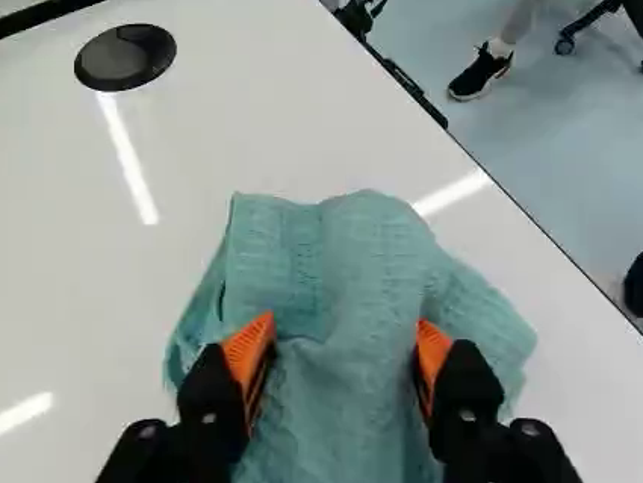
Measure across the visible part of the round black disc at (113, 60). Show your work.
Actual size ≈ 9.1 cm
Edge pixels: (75, 70), (176, 44)
Size in pixels = √((176 - 75)² + (70 - 44)²) = 104 px
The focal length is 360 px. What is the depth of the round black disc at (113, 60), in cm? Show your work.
Distance = focal length · actual size / size in pixels = 360 · 9.1 / 104 = 31.5 cm
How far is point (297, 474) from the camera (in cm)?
13.8
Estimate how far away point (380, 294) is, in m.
0.169
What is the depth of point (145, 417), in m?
0.198
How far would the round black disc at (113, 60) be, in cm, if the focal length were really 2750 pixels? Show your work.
Distance = focal length · actual size / size in pixels = 2750 · 9.1 / 104 = 240.6 cm
